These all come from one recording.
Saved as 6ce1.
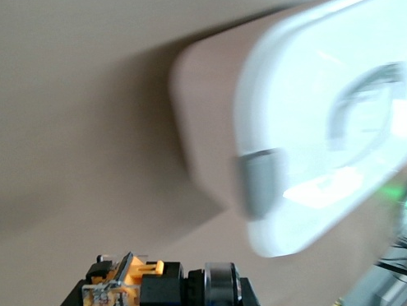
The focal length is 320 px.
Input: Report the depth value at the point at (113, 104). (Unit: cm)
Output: ~33.0 cm
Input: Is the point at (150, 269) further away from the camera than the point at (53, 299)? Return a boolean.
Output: False
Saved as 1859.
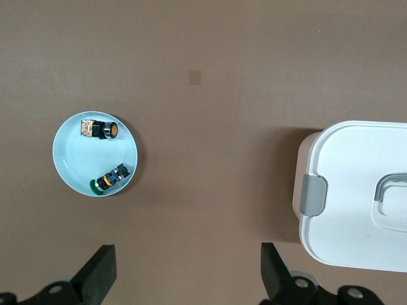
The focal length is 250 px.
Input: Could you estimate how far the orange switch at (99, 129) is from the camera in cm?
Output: ~50.3 cm
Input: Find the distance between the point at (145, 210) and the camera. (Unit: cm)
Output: ~55.6 cm
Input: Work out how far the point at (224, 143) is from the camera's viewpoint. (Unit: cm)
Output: ~52.8 cm
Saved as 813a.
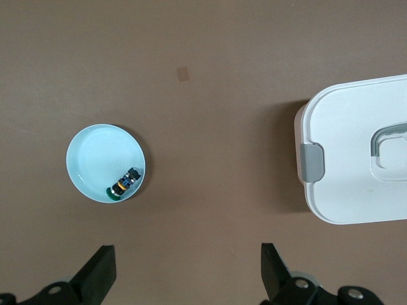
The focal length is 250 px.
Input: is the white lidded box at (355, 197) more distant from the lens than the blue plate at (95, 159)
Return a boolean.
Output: False
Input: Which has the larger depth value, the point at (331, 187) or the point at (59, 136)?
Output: The point at (59, 136)
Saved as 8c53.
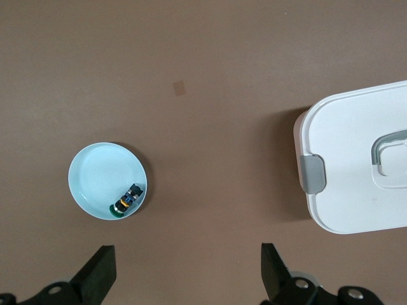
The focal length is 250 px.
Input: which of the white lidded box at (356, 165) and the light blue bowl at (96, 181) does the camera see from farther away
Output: The light blue bowl
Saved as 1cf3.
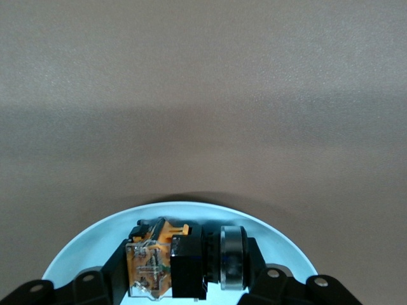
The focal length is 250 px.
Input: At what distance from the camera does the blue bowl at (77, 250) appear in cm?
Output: ~14.7 cm
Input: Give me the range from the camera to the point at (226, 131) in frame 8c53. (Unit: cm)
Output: ~54.6 cm
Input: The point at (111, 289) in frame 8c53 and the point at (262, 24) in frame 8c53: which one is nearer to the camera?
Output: The point at (262, 24) in frame 8c53
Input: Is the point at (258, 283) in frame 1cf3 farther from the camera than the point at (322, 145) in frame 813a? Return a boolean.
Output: False
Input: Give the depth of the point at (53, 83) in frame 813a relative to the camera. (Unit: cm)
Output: ~55.1 cm
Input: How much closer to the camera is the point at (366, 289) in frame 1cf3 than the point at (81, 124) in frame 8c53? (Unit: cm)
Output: 39.0 cm
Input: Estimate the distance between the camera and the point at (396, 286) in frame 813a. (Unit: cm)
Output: ~59.7 cm
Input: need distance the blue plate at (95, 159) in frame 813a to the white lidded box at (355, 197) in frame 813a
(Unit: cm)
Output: ~53.7 cm
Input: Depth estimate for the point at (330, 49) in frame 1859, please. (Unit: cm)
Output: ~49.4 cm
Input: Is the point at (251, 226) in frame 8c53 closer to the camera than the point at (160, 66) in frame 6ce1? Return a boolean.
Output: False
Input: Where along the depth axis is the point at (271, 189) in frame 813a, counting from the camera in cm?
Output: ~57.1 cm
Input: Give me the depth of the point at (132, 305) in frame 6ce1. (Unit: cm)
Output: ~12.4 cm
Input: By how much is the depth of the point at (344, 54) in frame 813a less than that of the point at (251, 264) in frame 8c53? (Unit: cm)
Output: 8.7 cm
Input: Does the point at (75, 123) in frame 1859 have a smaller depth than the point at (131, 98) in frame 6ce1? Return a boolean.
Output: False
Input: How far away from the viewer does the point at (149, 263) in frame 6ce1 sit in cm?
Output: ~14.2 cm
